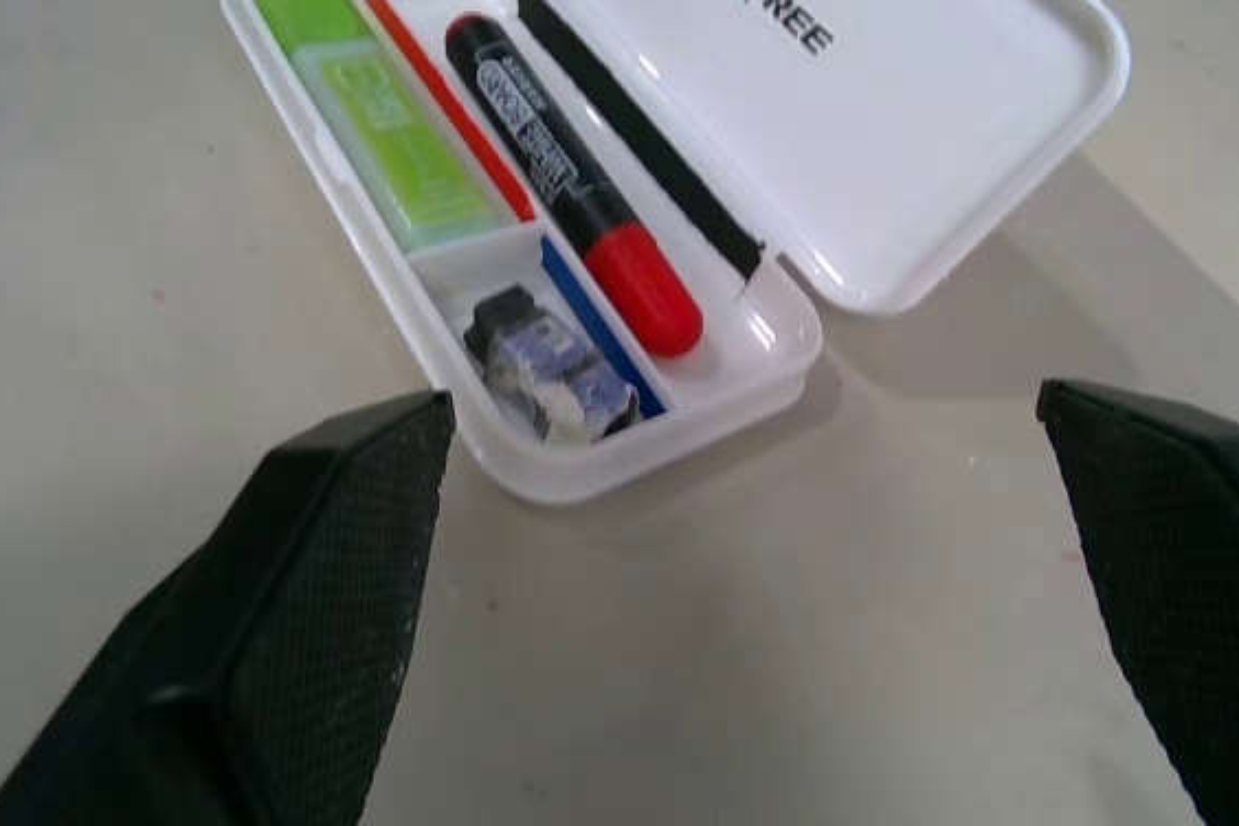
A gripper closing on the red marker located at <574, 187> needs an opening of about 1.8 cm.
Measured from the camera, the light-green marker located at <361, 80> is 21.7 cm away.
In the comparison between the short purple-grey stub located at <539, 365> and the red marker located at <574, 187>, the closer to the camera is the short purple-grey stub.
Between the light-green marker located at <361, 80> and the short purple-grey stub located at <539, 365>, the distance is 9.4 cm.
